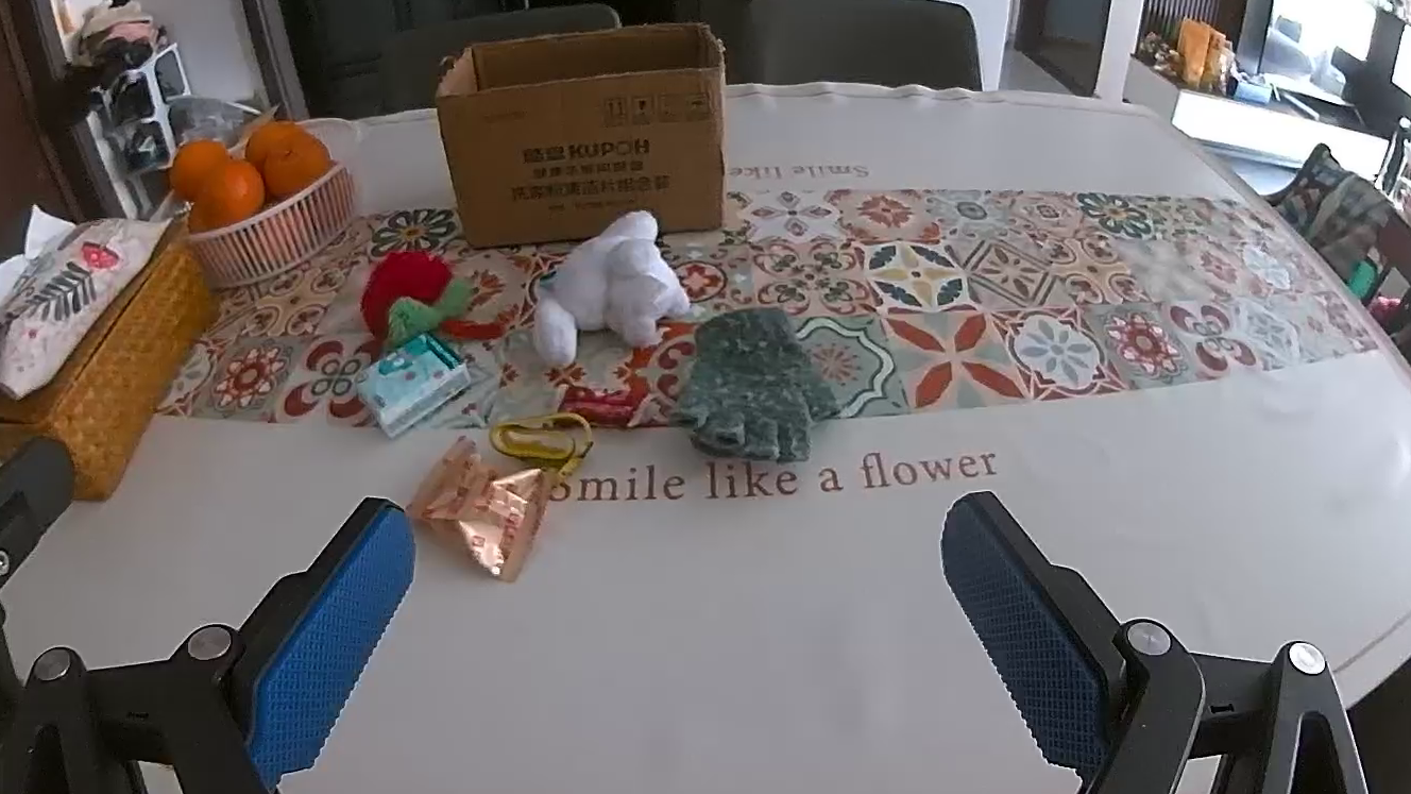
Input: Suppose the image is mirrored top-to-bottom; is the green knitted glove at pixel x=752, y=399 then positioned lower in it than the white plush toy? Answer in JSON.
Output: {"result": "no"}
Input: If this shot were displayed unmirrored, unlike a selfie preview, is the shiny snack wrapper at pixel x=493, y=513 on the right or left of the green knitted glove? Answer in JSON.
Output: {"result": "left"}
